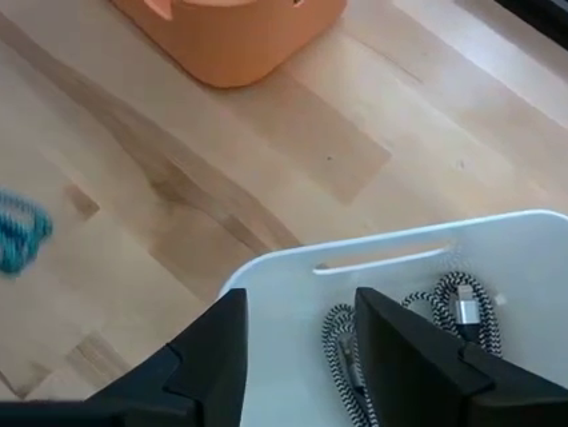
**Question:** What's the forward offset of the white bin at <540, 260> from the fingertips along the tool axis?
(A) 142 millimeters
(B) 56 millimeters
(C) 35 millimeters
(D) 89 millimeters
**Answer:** B

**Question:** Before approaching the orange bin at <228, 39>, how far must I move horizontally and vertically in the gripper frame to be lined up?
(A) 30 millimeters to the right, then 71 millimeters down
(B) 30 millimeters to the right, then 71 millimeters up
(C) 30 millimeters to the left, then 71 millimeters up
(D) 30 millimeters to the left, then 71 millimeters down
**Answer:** C

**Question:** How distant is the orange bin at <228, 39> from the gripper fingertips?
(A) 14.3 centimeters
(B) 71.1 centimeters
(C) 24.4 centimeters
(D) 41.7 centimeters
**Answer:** A

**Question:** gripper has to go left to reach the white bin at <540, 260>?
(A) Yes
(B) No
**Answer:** B

